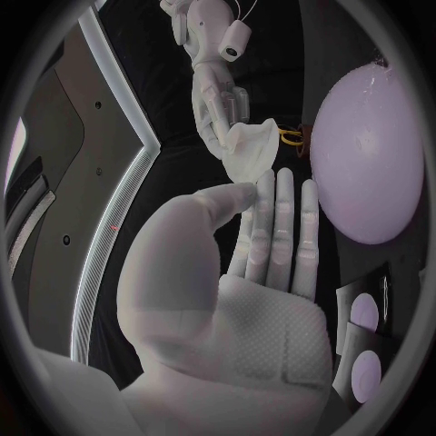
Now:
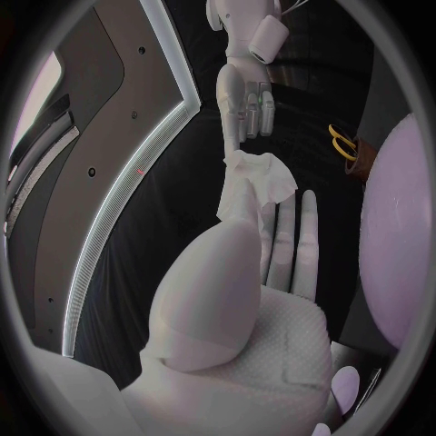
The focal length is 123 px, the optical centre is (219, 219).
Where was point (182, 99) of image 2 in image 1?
[142, 145]
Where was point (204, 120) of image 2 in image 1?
[166, 159]
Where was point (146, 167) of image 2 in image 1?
[119, 221]
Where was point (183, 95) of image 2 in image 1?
[142, 141]
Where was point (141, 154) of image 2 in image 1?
[112, 210]
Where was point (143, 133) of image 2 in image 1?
[111, 188]
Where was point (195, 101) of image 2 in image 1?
[155, 143]
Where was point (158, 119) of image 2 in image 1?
[122, 170]
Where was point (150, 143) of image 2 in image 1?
[119, 196]
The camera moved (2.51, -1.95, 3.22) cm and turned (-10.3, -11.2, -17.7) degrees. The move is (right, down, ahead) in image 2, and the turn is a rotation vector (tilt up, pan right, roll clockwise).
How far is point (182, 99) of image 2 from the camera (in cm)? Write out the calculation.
Match in image 1: (142, 145)
Lens distortion: too large to triangulate
Estimated depth ≈ 107.2 cm
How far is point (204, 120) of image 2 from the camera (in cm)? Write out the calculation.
Match in image 1: (166, 159)
Lens distortion: too large to triangulate
Estimated depth ≈ 110.8 cm
